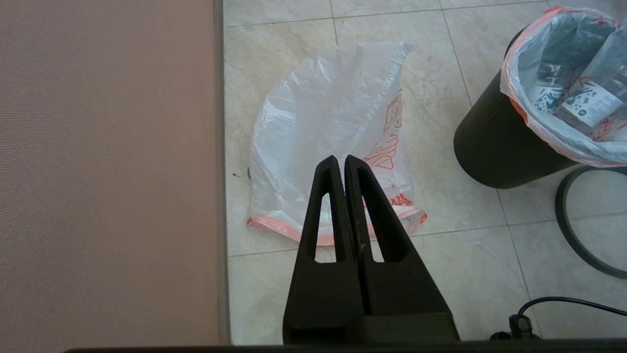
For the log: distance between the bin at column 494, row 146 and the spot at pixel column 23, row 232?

Estimated: 26.4 inches.

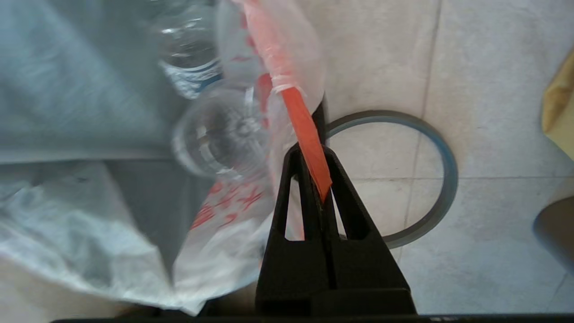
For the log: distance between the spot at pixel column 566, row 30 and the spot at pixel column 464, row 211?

Estimated: 11.2 inches.

